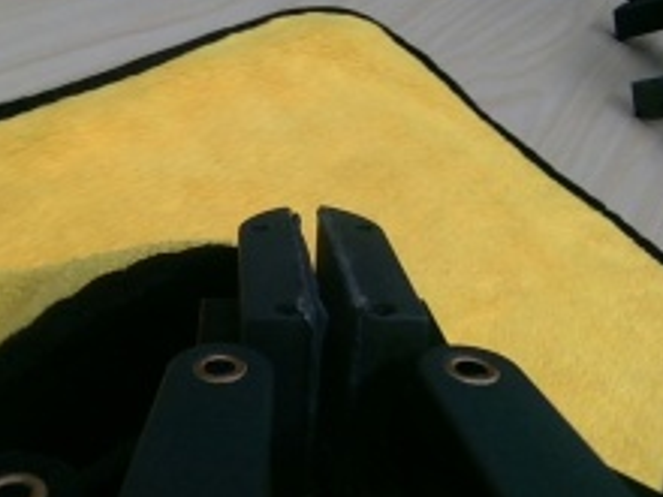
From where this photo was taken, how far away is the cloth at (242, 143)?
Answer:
approx. 25.1 cm
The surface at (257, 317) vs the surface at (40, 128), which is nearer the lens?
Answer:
the surface at (257, 317)
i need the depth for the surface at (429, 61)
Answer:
approx. 33.2 cm
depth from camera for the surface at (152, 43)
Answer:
approx. 26.7 cm
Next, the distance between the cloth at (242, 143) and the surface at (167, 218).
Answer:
approx. 5.3 cm
